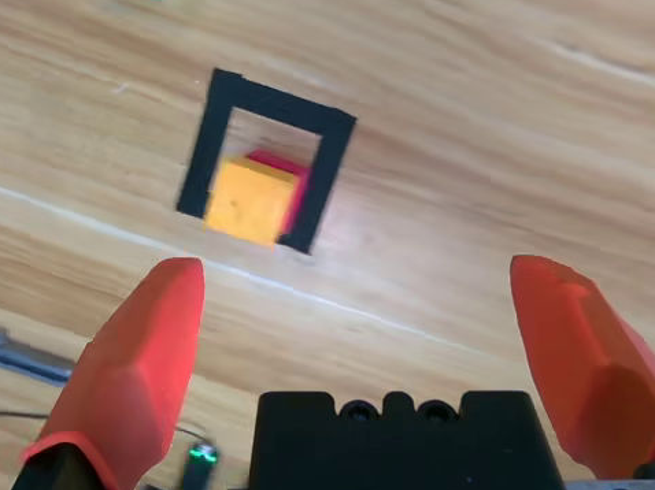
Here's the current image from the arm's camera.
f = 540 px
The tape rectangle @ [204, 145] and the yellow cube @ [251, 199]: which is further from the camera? Probably the tape rectangle.
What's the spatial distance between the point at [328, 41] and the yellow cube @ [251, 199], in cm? Just about 12.8 centimeters.
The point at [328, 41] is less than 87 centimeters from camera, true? Yes.
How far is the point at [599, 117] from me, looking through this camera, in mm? Looks like 354 millimeters.
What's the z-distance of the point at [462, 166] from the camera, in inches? It's 14.4 inches away.
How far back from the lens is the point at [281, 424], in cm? Looks like 7.6 centimeters.
